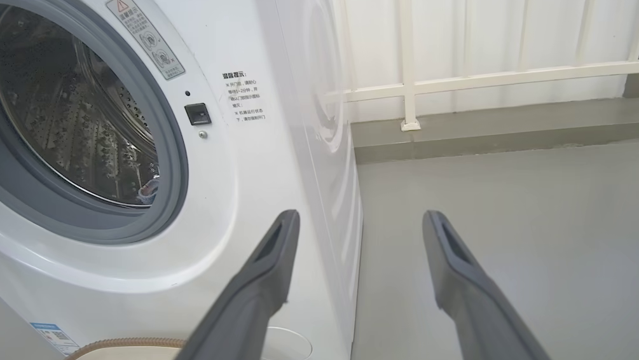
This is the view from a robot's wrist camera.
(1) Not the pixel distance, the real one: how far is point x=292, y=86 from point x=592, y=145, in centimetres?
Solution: 109.3 cm
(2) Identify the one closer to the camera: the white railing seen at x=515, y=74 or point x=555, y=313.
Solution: Point x=555, y=313
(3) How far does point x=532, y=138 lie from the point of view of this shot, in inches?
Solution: 37.7 in
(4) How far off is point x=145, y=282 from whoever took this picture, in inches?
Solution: 19.2 in
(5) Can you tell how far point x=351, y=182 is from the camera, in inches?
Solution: 26.4 in
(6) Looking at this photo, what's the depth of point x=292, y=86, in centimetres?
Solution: 32.1 cm
